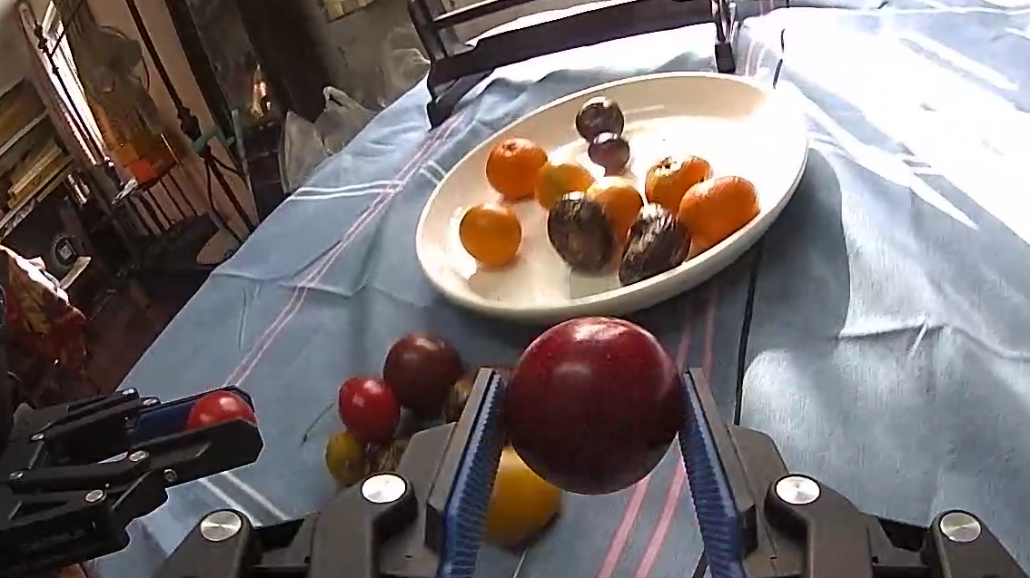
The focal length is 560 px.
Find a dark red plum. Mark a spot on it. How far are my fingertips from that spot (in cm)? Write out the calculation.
Where the fingertips would meet: at (597, 397), depth ≈ 12.9 cm
Dark red plum: at (595, 406), depth ≈ 10.7 cm
Ahead = object depth − fingertip depth = 10.7 − 12.9 = -2.2 cm
Right of the fingertips ≈ -0.1 cm
Down from the fingertips ≈ -0.4 cm
Distance = √(ahead² + right² + down²) = √((-2.2)² + (-0.1)² + (-0.4)²) = 2.2 cm
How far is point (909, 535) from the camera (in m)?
0.070
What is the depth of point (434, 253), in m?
0.339
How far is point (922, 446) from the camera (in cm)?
17.3
